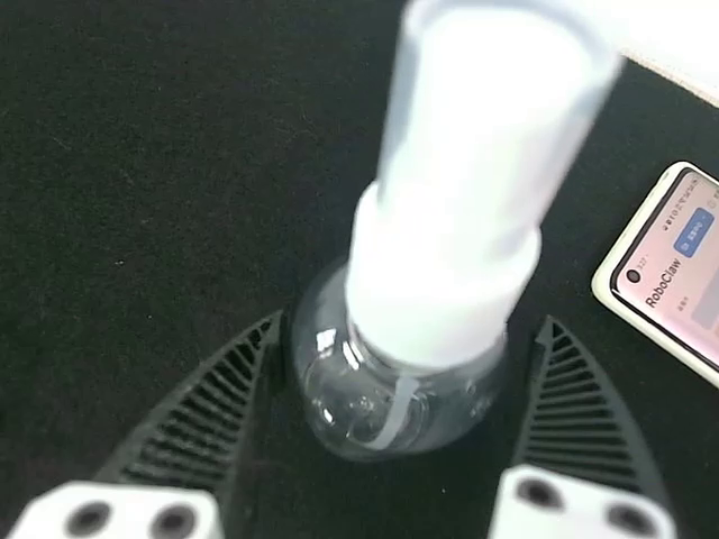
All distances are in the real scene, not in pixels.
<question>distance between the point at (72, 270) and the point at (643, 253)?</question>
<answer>Straight line: 21.4cm.</answer>
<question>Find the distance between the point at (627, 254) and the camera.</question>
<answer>It's roughly 19.7cm from the lens.</answer>
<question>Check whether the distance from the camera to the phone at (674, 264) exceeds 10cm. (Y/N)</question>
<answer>Y</answer>
